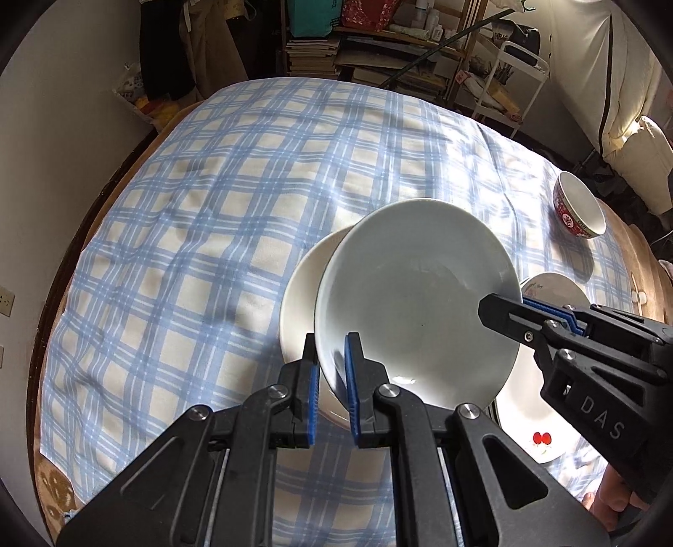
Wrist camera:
### ok so the point at x=353, y=101 and the point at x=422, y=378, which one is further away from the camera in this shot
My answer is the point at x=353, y=101.

### What distance separates the point at x=189, y=339 from the camera?
That's 0.185 metres.

### which is nearer, the point at x=149, y=202 or the point at x=152, y=429
The point at x=152, y=429 sits closer.

### What is the direct line distance between the point at x=230, y=74 and the point at x=149, y=202?
Roughly 0.819 metres.

### Could you estimate how far the point at x=463, y=74 is from the camera?
Estimated at 0.632 metres.

### Need depth of the point at x=230, y=74 from the camera.
0.708 metres.

### distance the point at x=463, y=74 and the point at x=189, y=339
They're about 1.060 metres apart.

